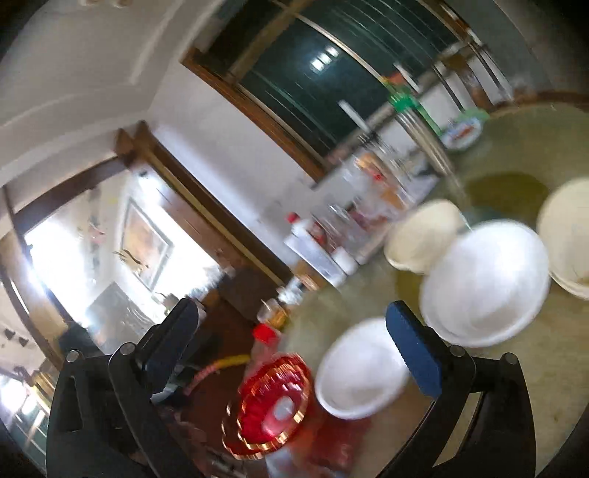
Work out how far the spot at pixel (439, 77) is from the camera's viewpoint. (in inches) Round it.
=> 37
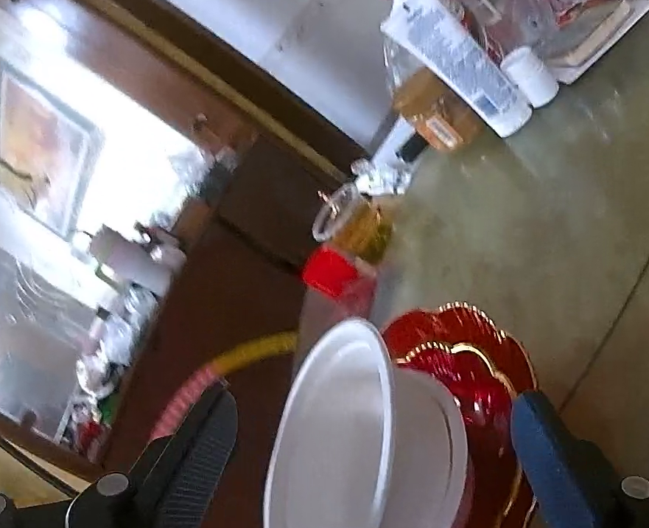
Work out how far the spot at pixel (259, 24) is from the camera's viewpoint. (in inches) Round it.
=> 69
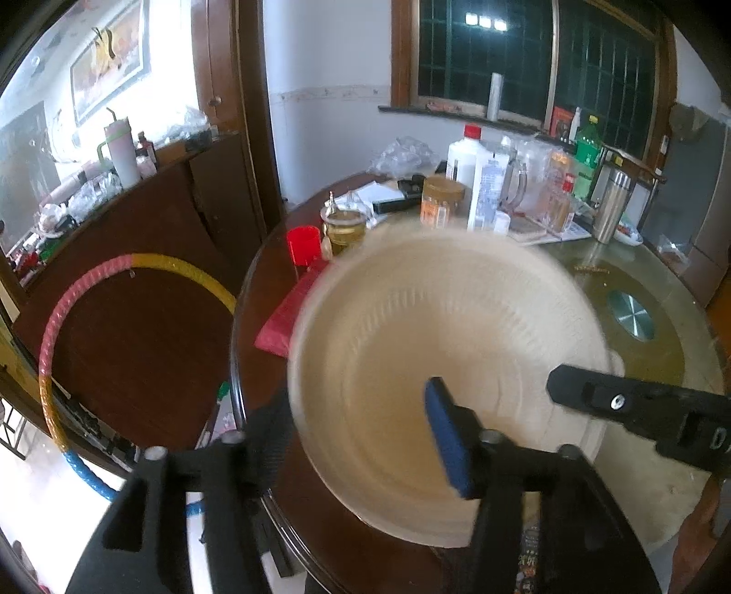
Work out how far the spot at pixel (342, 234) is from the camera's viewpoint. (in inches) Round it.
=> 16
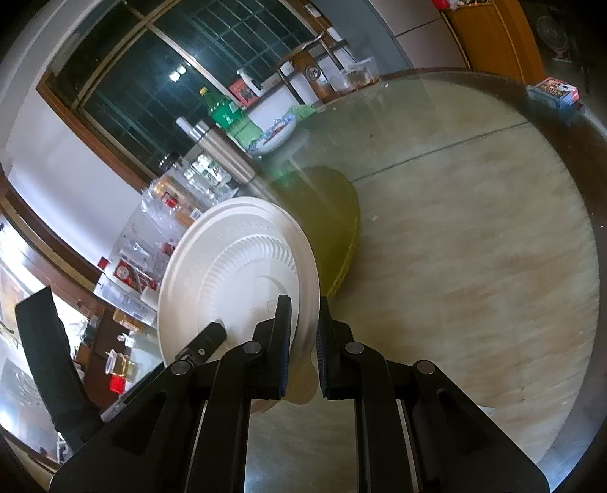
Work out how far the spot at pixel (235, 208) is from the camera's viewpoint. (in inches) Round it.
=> 6
